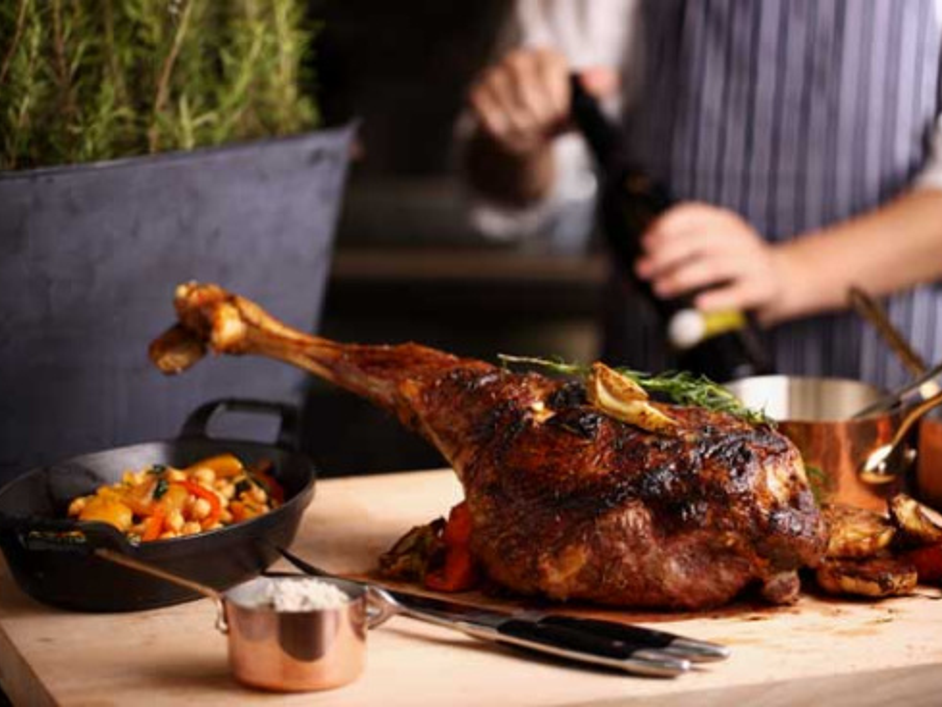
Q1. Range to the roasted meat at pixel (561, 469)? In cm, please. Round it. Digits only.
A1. 131

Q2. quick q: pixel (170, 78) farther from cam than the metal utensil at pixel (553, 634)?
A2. Yep.

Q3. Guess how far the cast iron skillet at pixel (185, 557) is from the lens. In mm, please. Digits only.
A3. 1268

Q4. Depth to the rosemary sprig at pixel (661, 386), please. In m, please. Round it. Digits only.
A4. 1.39

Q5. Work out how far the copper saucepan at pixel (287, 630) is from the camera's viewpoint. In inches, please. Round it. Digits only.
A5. 46

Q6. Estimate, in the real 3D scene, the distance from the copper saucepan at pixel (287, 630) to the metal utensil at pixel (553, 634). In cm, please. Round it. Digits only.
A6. 15

